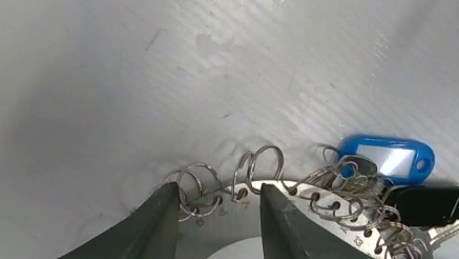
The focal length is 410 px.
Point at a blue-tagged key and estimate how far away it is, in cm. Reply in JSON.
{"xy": [405, 162], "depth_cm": 19.3}
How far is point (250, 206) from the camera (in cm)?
18.7
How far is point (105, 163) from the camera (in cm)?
17.3
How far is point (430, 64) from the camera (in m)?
0.19
